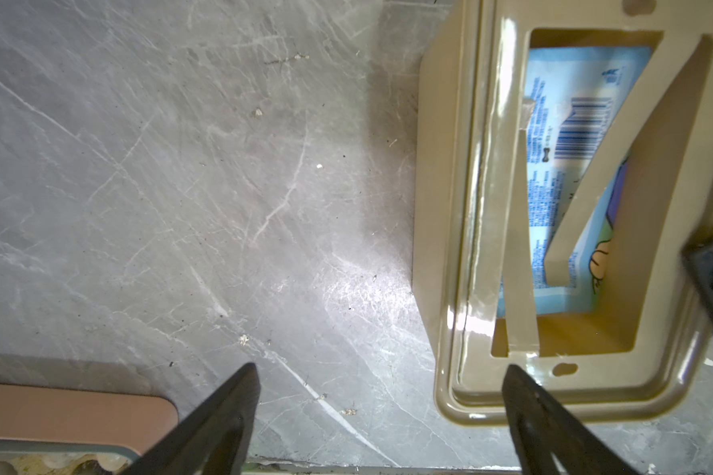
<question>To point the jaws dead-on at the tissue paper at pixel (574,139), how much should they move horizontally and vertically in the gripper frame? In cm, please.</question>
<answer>right 9.4, up 6.5</answer>
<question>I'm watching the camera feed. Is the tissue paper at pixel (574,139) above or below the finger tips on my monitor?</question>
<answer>above</answer>
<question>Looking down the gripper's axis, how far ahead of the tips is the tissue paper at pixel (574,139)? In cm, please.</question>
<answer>7.0</answer>
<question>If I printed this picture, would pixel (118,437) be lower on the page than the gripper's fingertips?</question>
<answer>yes</answer>
